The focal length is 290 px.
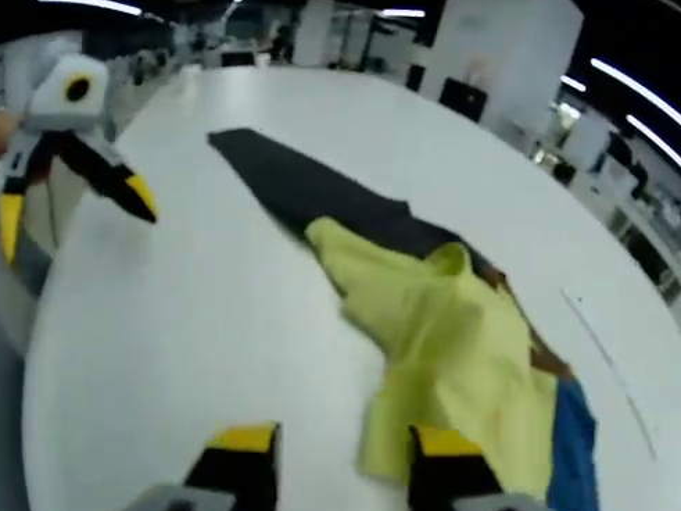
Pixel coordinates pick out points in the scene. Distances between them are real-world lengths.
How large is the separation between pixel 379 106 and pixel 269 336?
32.90 inches

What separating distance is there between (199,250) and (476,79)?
2860mm

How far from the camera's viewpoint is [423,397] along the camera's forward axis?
0.145m

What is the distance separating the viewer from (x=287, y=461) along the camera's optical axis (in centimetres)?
13.0

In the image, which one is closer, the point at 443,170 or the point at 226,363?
the point at 226,363

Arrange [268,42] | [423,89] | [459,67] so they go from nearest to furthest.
[459,67] < [423,89] < [268,42]

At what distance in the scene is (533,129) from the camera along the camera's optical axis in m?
1.971

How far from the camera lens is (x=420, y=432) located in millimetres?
92

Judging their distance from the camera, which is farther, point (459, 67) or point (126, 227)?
point (459, 67)

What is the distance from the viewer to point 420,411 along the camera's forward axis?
142mm

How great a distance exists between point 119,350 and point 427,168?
49.9 centimetres

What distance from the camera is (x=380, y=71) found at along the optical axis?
15.186 ft

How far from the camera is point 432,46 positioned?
2.450 m

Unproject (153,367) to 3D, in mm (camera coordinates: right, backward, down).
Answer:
(-123, -152, 70)

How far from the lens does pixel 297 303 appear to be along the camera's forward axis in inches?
8.50

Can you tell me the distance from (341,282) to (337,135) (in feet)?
1.238

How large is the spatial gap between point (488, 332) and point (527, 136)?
2972 millimetres

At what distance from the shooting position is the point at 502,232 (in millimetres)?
376

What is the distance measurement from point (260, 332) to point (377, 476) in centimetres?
12.3

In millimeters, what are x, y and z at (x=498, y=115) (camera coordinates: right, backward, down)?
(1449, -2202, -1338)

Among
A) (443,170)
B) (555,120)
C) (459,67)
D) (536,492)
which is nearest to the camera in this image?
(536,492)

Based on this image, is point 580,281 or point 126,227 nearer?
point 126,227

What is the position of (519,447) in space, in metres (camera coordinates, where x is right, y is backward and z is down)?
(0.129, -0.144, 0.132)
